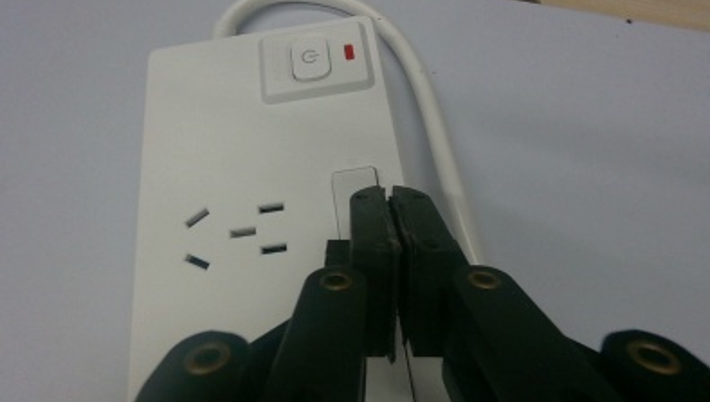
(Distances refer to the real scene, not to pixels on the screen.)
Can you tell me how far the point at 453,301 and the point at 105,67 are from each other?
0.185 metres

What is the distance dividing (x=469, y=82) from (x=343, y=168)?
0.239 ft

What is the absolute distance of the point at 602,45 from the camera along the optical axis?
160 millimetres

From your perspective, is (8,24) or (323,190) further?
(8,24)

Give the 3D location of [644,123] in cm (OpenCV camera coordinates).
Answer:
(11.0, -2.9, 14.8)

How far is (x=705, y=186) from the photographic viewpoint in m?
0.138

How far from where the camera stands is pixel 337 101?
13.1 centimetres

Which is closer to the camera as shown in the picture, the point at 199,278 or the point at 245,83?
the point at 199,278

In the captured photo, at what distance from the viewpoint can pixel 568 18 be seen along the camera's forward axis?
0.166 metres

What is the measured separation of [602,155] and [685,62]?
0.057 meters

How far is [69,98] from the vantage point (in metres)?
0.170

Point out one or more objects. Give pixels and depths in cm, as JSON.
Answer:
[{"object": "power switch", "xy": [314, 65], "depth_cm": 13.3}, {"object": "white power strip", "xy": [231, 143], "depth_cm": 12.9}]

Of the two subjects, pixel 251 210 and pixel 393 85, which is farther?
pixel 393 85

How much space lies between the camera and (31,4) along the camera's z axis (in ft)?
0.626

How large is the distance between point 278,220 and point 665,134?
145 millimetres

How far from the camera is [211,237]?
11.8 centimetres

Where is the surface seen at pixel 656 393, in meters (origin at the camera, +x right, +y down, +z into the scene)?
(0.039, 0.025, 0.051)

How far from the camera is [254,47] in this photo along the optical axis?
0.141 meters
